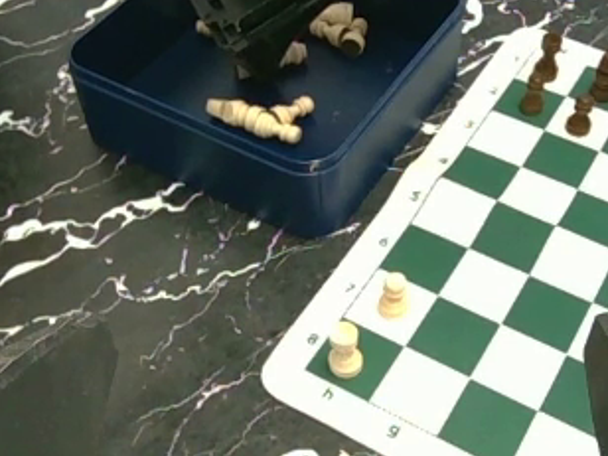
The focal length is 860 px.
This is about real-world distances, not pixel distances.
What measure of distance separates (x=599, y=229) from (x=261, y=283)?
19.3 centimetres

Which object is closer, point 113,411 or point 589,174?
point 113,411

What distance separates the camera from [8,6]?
639mm

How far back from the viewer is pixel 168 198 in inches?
20.20

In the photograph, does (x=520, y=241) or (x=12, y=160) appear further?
(x=12, y=160)

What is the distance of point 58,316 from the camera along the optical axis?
46.3cm

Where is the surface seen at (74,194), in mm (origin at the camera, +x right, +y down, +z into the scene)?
(-134, -20, 519)

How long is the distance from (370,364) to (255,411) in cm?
6.1

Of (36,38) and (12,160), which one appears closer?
(12,160)

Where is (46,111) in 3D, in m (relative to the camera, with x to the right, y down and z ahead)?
(-0.163, -0.074, 0.565)

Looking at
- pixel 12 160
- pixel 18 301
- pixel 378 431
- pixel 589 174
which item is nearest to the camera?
pixel 378 431

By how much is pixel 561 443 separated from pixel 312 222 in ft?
0.577

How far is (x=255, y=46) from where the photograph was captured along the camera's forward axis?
0.521 meters

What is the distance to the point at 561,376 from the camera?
419 millimetres

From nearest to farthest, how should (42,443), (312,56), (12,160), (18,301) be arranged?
(42,443), (18,301), (12,160), (312,56)

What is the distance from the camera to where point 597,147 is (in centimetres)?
51.9

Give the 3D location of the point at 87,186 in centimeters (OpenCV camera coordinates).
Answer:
(-12.7, -2.5, 52.3)

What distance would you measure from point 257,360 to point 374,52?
0.247 metres

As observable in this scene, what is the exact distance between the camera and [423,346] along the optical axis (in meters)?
0.436

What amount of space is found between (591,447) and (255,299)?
0.614 feet

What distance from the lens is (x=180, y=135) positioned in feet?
1.590

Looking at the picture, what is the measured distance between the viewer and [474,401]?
1.356 ft

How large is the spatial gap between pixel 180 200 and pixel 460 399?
0.667ft
